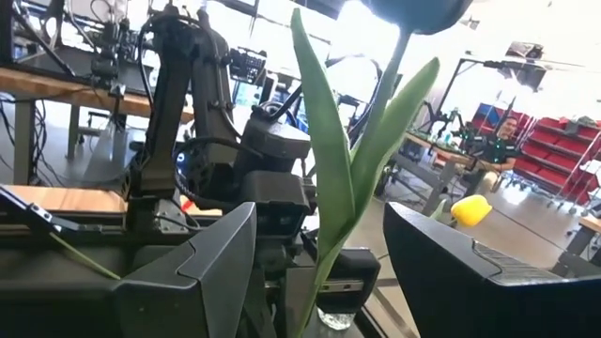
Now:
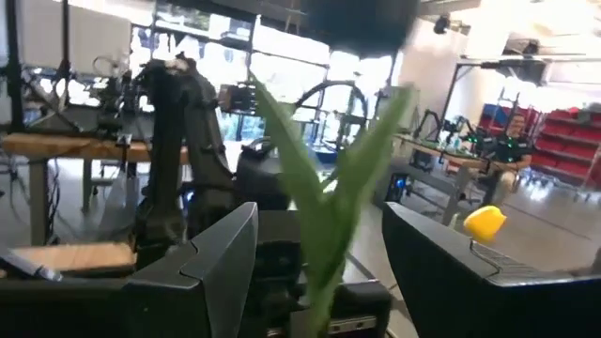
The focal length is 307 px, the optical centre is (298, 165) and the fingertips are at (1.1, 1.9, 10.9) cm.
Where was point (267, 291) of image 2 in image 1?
[265, 247]
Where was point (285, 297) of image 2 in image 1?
[282, 254]
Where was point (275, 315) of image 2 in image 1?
[271, 270]
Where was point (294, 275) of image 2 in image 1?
[292, 235]
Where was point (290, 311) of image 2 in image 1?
[286, 268]
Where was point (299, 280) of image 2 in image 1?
[296, 240]
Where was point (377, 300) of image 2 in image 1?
[367, 268]
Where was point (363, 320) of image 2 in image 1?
[351, 283]
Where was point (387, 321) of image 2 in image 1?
[372, 286]
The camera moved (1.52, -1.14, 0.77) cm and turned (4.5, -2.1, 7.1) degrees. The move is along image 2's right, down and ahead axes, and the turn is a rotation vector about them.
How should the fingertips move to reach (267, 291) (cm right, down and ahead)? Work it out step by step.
Same point in image 1: (265, 247)
Lens distortion: small
With the camera's turn undone = (265, 247) rotated by (-4.5, 2.1, -7.1) degrees = (288, 276)
Disparity in x = 288 - 267 = 21 px
Pixels from centre = 288 - 298 = -10 px
Depth = (focal length * move right - pixels from centre * move ahead) / disparity = (307 * 1.52 - (-10) * 0.77) / 21 = (466.64 - (-7.7)) / 21 = 474.34 / 21 = 22.6 cm
Right of the camera = (x - centre x) * depth / focal length = (267 - 298) * 22.6 / 307 = -2.3 cm
Down from the camera = (y - centre y) * depth / focal length = (291 - 165) * 22.6 / 307 = 9.3 cm
Offset = (right, down, depth) - fingertips = (-2.3, 9.3, 22.6) - (1.1, 1.9, 10.9) = (-3.4, 7.4, 11.7) cm
If I closed now, would that point be between the fingertips? no
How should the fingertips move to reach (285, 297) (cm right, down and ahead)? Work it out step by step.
Same point in image 1: (282, 254)
Lens distortion: small
With the camera's turn undone = (282, 254) rotated by (-4.5, 2.1, -7.1) degrees = (306, 281)
Disparity in x = 306 - 285 = 21 px
Pixels from centre = 306 - 298 = 8 px
Depth = (focal length * move right - pixels from centre * move ahead) / disparity = (307 * 1.52 - 8 * 0.77) / 21 = (466.64 - 6.16) / 21 = 460.48 / 21 = 21.9 cm
Right of the camera = (x - centre x) * depth / focal length = (285 - 298) * 21.9 / 307 = -0.9 cm
Down from the camera = (y - centre y) * depth / focal length = (297 - 165) * 21.9 / 307 = 9.4 cm
Offset = (right, down, depth) - fingertips = (-0.9, 9.4, 21.9) - (1.1, 1.9, 10.9) = (-2.0, 7.5, 11.0) cm
If I closed now, would that point be between the fingertips? no
